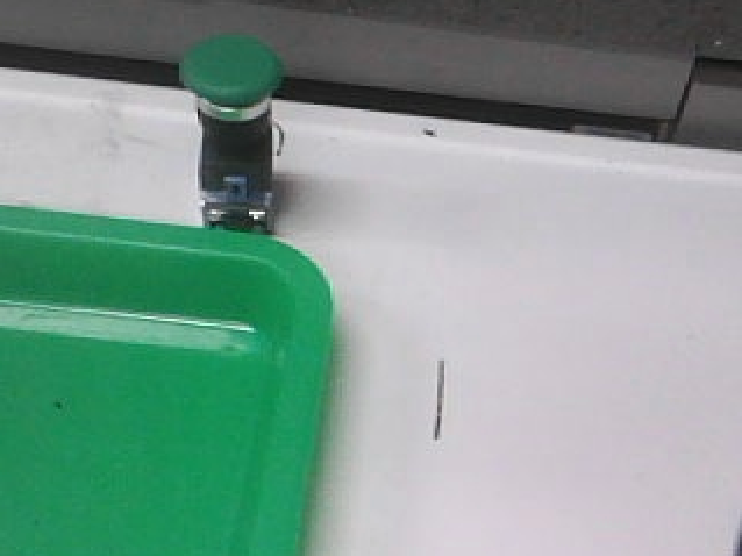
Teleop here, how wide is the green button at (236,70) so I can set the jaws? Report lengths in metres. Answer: 0.04 metres
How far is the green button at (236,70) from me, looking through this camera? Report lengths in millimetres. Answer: 438 millimetres
